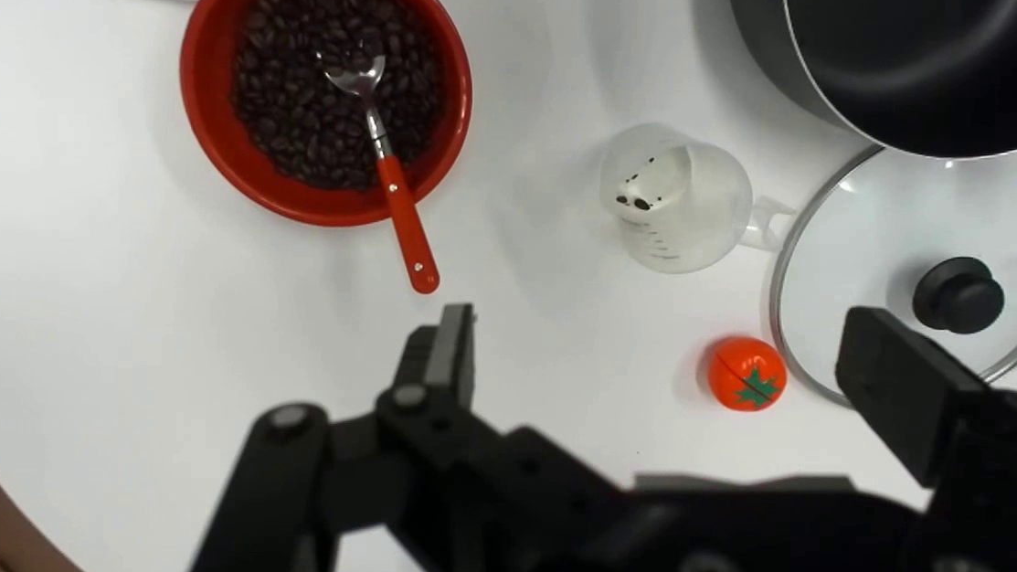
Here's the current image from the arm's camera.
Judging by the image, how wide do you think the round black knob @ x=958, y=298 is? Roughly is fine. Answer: 6 cm or so.
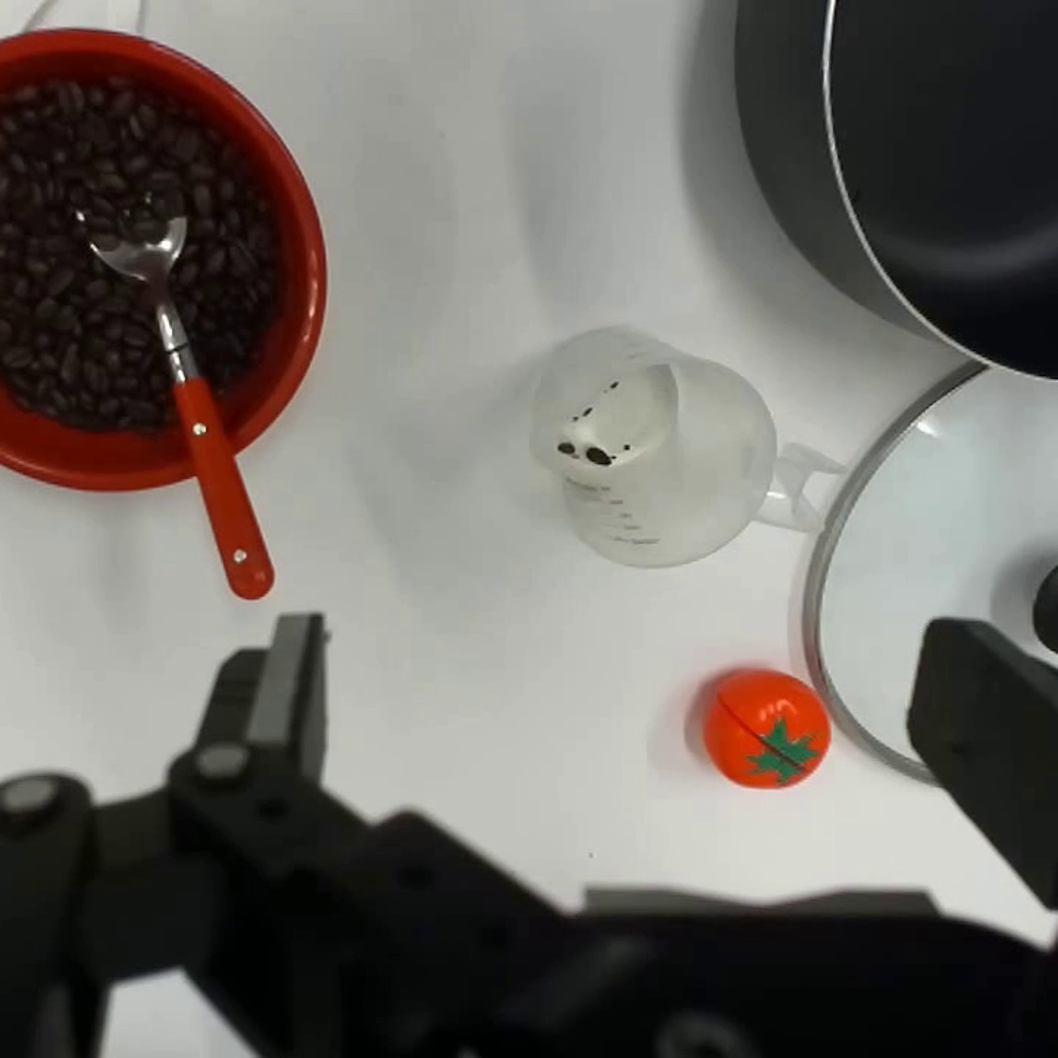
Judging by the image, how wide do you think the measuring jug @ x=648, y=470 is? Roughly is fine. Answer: 8 cm or so.
